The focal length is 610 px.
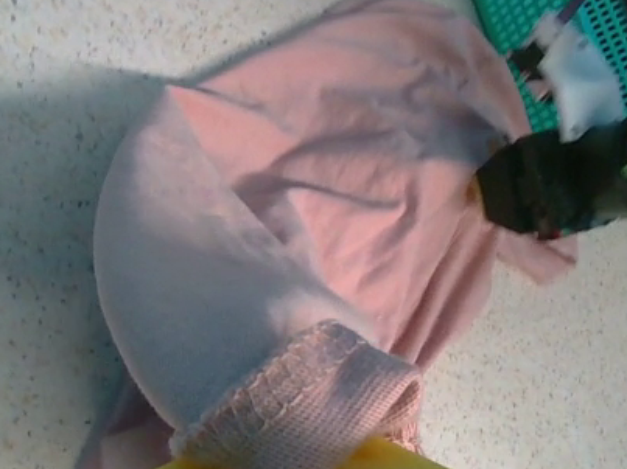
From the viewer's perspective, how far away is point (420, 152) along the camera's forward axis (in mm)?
451

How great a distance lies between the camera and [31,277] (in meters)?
0.280

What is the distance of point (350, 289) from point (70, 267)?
0.542 feet

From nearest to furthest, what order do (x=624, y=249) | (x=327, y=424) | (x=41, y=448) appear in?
(x=327, y=424) → (x=41, y=448) → (x=624, y=249)

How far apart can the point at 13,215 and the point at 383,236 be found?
226 millimetres

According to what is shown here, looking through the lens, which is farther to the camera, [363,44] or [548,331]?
[548,331]

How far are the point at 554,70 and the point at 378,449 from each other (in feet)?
1.134

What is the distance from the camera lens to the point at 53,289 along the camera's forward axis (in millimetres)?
284

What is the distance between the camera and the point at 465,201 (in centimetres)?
46.2

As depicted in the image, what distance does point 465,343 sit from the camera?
17.74 inches

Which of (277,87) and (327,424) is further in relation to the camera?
(277,87)

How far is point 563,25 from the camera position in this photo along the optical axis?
0.384m

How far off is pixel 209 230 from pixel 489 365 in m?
0.287

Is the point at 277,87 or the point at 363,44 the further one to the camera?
the point at 363,44

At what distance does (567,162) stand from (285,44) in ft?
0.667

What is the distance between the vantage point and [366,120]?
443mm

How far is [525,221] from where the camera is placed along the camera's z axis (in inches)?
15.79

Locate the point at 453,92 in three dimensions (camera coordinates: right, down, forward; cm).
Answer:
(11.9, -12.1, 51.8)

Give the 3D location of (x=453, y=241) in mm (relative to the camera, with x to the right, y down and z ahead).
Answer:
(103, 5, 451)

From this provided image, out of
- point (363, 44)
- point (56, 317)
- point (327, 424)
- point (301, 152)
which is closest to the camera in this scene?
point (327, 424)

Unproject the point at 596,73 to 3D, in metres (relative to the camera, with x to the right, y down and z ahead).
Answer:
(0.174, -0.099, 0.375)

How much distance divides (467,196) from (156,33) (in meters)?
0.252

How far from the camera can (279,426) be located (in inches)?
2.77
